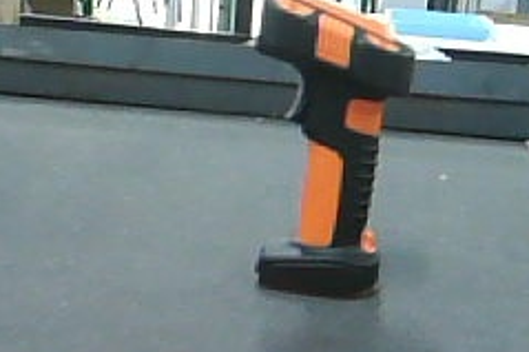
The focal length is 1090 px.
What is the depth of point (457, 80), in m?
1.17
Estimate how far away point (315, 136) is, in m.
0.61
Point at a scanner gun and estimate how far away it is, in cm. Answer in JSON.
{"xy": [333, 136], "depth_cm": 60.9}
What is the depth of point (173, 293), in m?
0.54
